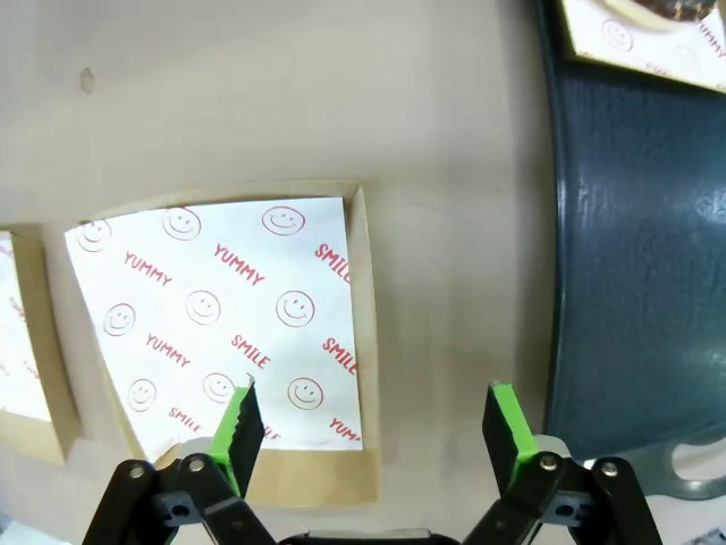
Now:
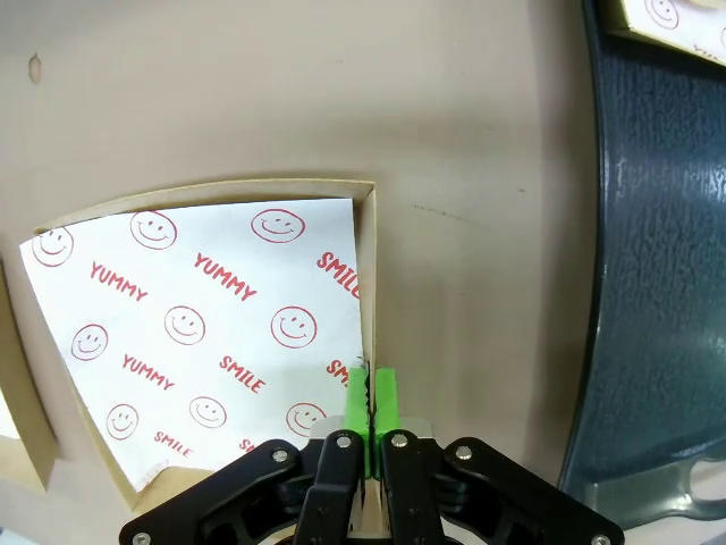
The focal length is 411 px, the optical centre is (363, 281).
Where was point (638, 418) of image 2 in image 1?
[612, 401]
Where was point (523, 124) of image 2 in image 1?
[493, 138]
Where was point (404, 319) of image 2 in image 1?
[395, 301]
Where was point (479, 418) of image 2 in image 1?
[462, 394]
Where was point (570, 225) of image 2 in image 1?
[536, 222]
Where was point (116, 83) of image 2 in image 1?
[158, 100]
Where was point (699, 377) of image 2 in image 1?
[671, 364]
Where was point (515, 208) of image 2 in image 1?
[488, 207]
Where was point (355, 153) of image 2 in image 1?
[355, 163]
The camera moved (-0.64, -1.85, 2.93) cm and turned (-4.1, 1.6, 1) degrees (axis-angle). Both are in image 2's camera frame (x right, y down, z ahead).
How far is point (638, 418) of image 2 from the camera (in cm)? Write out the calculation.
Match in image 1: (612, 401)
Lens distortion: too large to triangulate
Estimated depth ≈ 15.7 cm
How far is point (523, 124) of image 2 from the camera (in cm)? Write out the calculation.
Match in image 1: (493, 138)
Lens distortion: too large to triangulate
Estimated depth ≈ 13.1 cm
